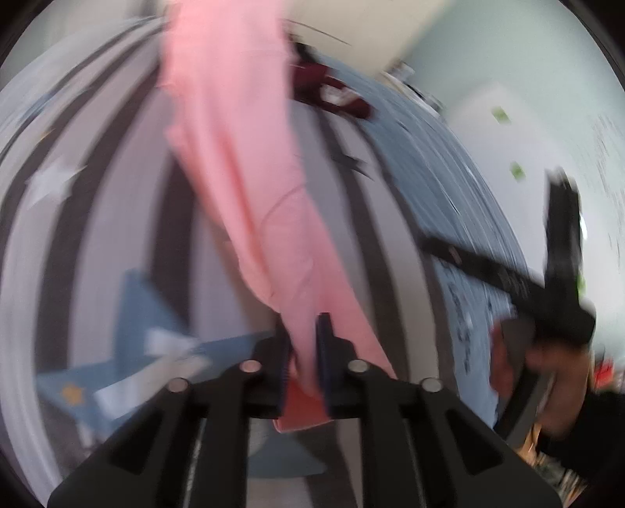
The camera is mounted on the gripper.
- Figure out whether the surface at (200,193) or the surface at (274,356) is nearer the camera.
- The surface at (274,356)
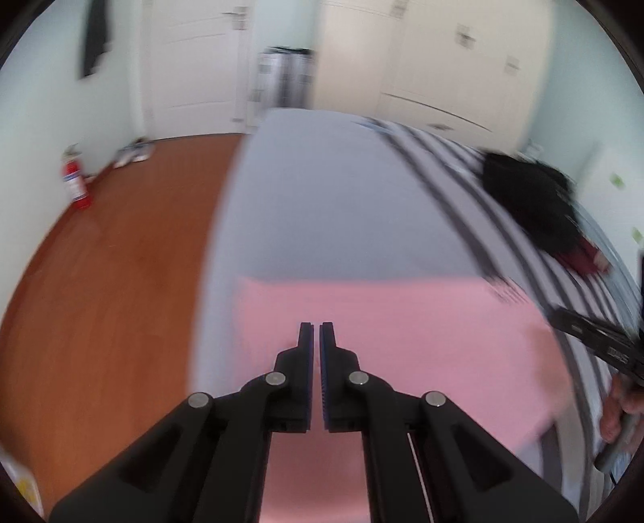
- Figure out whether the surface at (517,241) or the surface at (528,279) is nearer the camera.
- The surface at (528,279)
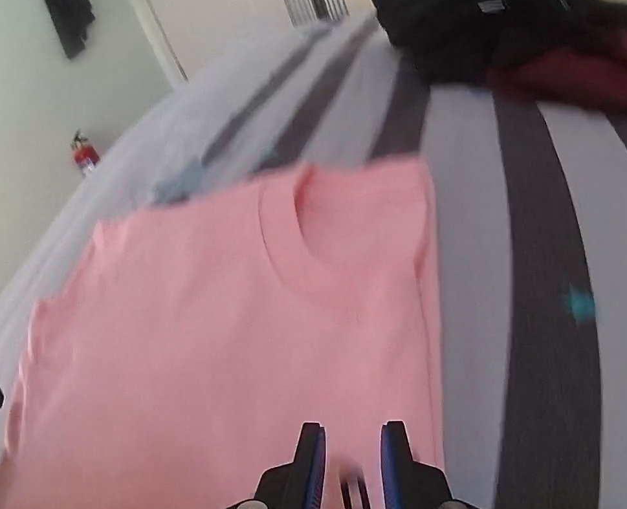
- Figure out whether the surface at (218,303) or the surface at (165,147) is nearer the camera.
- The surface at (218,303)
